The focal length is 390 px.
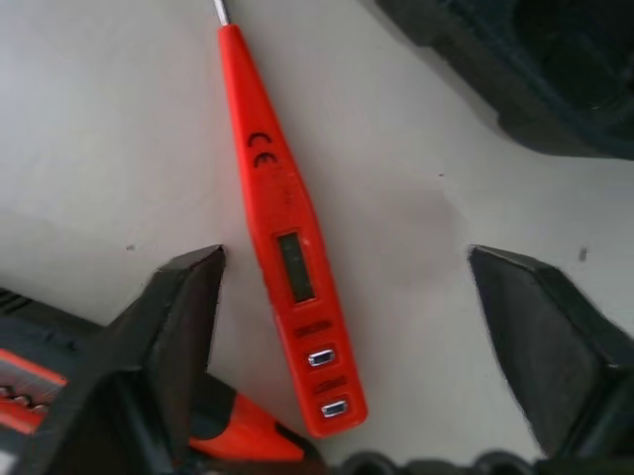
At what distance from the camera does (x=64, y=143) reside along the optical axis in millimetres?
93

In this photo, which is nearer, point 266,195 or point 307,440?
point 266,195

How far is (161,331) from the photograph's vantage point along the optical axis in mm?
63

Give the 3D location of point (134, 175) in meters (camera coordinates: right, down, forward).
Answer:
(-0.045, -0.015, 0.096)

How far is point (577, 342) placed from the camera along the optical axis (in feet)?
0.21

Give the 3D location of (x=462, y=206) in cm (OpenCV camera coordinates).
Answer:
(3.9, -0.9, 10.6)

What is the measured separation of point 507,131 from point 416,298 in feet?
0.16

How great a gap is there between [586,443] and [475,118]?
76 mm

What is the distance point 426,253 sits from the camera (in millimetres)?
108

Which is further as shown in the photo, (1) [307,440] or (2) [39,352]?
(1) [307,440]

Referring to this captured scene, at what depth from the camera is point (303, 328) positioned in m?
0.10

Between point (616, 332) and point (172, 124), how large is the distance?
0.10 metres

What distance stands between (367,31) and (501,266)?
6.5 centimetres

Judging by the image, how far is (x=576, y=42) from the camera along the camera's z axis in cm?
9.3

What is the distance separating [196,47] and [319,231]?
0.05m

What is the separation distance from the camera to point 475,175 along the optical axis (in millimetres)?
105

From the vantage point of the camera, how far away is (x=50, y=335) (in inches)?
3.48

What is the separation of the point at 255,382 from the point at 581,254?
102 mm

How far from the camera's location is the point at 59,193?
9.5 centimetres

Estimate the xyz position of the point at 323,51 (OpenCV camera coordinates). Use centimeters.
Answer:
(0.1, -4.5, 9.4)
